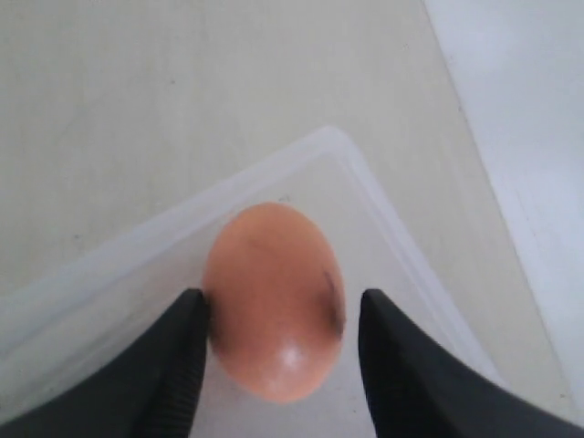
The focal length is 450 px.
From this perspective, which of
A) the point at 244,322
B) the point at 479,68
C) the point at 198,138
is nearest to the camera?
the point at 244,322

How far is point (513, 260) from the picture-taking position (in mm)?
315

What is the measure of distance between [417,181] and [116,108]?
7.08 inches

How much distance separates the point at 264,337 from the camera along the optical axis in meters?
0.11

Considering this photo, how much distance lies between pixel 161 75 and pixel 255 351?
114mm

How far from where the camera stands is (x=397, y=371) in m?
0.10

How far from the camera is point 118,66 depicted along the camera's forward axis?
0.16 meters

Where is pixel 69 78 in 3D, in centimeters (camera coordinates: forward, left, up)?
(15.0, 7.3, 4.1)

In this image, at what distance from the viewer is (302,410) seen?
158 mm

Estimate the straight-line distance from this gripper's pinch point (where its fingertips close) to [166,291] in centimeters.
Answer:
4.5

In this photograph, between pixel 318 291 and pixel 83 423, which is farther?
pixel 318 291

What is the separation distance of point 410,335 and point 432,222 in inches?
7.07

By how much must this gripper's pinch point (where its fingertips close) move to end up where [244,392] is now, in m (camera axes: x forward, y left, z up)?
(0.026, 0.014, -0.030)

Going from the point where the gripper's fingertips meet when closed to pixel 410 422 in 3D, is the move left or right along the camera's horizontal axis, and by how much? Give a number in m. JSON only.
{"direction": "right", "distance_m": 0.025}

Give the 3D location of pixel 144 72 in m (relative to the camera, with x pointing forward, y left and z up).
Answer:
(0.170, 0.055, 0.048)

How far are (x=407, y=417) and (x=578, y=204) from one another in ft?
0.88

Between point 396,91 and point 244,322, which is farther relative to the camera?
point 396,91

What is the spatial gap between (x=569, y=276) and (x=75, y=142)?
308 millimetres

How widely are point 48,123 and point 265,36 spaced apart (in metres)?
0.12

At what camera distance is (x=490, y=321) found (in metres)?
0.26

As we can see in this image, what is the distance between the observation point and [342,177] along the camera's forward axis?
0.23 metres

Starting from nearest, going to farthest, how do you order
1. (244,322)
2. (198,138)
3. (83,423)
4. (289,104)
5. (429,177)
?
(83,423), (244,322), (198,138), (289,104), (429,177)

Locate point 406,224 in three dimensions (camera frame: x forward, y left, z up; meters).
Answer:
(0.245, -0.063, -0.013)

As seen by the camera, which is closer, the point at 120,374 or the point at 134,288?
the point at 120,374

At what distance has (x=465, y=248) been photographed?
0.28 metres

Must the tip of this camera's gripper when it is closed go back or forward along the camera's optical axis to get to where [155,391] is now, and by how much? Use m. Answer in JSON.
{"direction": "back", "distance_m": 0.046}

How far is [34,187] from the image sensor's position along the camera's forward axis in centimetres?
12.9
